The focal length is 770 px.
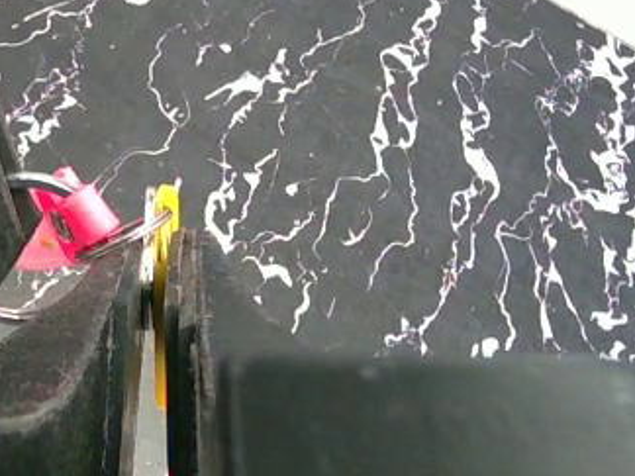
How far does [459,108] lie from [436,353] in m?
0.16

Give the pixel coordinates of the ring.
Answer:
[8,302]

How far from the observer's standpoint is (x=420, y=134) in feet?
1.45

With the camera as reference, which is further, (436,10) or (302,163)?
(436,10)

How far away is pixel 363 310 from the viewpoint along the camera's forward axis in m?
0.37

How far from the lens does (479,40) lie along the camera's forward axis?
50.1 centimetres

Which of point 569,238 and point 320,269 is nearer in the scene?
point 320,269

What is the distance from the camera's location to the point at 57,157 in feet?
1.12

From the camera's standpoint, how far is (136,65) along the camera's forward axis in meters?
0.38

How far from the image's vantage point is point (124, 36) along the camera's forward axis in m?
0.39

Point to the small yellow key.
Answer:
(163,214)

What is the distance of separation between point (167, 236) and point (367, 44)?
13.62 inches

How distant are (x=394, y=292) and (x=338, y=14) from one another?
178mm

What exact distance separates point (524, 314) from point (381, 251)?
0.265ft

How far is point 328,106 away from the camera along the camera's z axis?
0.42 m

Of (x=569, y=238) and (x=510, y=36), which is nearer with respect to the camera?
(x=569, y=238)

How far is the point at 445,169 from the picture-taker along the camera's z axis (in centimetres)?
43.7

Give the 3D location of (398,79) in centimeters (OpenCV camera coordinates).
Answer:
(4.7, -9.3, 45.5)

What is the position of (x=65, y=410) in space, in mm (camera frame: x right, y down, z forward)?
(-21, 14, 62)
